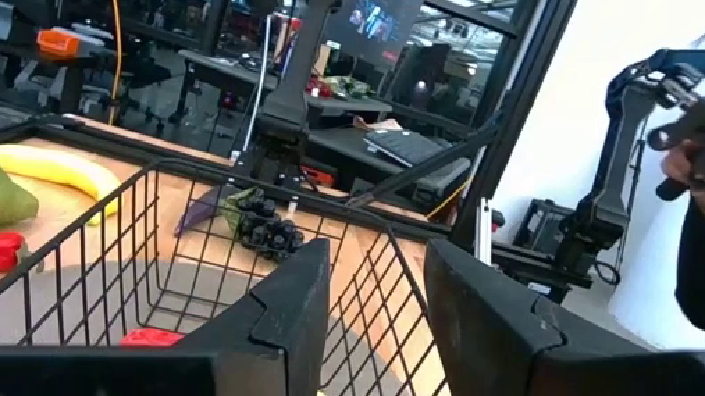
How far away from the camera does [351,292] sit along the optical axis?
0.563 metres

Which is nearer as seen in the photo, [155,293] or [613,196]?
[155,293]

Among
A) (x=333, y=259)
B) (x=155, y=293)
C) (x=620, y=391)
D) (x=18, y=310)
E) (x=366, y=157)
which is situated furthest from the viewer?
(x=366, y=157)

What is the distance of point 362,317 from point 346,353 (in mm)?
92

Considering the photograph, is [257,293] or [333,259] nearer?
[257,293]

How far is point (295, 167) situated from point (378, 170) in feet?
1.113

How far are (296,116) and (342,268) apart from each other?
257 mm

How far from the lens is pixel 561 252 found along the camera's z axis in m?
0.890

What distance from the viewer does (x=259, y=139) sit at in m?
0.723

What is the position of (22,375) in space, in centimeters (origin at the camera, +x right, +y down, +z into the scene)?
(-2.6, 1.4, 3.5)

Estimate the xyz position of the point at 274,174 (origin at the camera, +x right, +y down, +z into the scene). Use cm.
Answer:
(-13.0, -4.0, 74.4)

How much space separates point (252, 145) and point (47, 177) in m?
0.300

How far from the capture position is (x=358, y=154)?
3.592 ft

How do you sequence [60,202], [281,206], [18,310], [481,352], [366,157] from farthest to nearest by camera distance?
[366,157], [281,206], [60,202], [18,310], [481,352]

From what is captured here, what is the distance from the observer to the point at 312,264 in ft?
0.290

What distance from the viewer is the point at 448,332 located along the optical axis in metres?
0.089

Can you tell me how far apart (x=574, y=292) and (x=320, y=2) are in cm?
70.6

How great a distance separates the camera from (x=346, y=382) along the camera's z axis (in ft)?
1.279

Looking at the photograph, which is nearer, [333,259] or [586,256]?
[333,259]

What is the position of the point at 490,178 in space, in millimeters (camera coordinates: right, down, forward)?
(236, -34, 782)

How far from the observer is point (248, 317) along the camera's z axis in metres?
0.067

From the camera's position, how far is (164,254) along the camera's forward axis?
19.21 inches
